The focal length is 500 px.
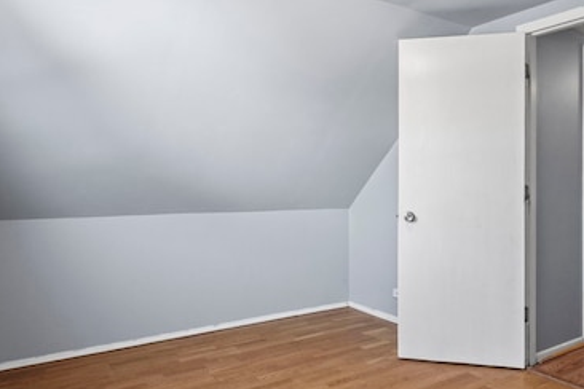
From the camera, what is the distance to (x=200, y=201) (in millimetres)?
3926

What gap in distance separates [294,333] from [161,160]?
64.6 inches

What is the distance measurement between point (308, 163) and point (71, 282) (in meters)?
1.88

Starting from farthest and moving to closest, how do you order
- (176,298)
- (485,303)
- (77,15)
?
1. (176,298)
2. (485,303)
3. (77,15)

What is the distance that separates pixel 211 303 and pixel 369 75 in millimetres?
2132

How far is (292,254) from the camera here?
4.41 meters

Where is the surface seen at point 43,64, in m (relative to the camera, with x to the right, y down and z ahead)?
(-1.23, -0.65, 2.67)

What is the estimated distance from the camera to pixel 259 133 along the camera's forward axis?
11.7ft

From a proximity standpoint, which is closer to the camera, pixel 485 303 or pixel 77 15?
pixel 77 15

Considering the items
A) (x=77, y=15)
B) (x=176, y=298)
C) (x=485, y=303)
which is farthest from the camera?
(x=176, y=298)

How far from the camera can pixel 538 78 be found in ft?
10.2

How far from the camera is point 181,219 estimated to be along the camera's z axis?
396 centimetres

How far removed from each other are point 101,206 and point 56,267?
0.49 m

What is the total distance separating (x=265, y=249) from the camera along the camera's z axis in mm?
4297

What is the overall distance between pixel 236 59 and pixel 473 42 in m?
1.45

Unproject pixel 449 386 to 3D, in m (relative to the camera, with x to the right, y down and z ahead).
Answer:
(0.90, 1.09, 2.79)

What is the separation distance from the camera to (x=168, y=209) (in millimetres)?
3872

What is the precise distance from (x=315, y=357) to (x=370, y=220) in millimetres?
1487

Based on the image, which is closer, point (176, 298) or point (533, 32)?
point (533, 32)

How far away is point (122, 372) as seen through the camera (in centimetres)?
325

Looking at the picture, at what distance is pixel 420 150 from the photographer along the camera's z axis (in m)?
3.18

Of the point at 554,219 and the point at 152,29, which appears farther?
the point at 554,219

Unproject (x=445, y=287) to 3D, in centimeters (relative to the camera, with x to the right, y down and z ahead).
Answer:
(99, 60, 314)
